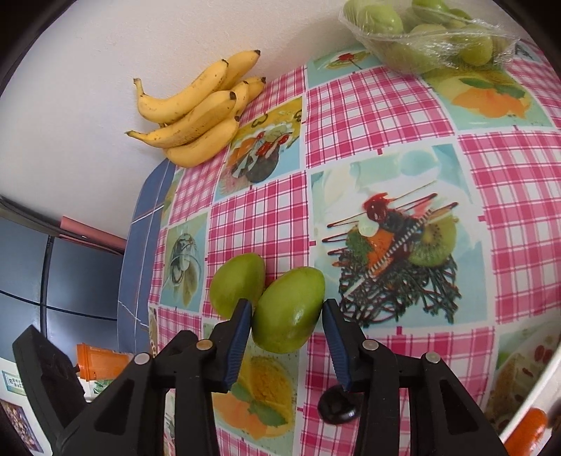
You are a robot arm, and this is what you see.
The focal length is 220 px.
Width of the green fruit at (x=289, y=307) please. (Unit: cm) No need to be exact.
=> 3
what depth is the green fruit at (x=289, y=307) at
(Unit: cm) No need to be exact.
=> 11
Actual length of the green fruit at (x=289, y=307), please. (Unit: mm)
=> 53
